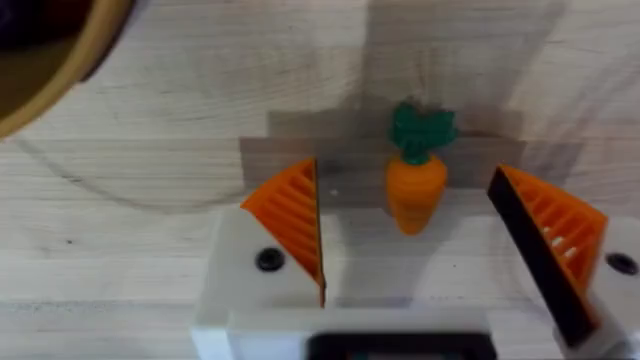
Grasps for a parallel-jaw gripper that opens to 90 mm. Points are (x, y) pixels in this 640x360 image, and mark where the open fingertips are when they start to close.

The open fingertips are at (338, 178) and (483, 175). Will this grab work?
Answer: Yes

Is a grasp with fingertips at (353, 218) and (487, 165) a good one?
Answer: Yes

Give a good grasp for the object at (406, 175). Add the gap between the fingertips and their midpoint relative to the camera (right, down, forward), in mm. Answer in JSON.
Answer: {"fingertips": [[363, 169], [456, 177]], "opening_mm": 50, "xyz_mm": [49, -5, 191]}

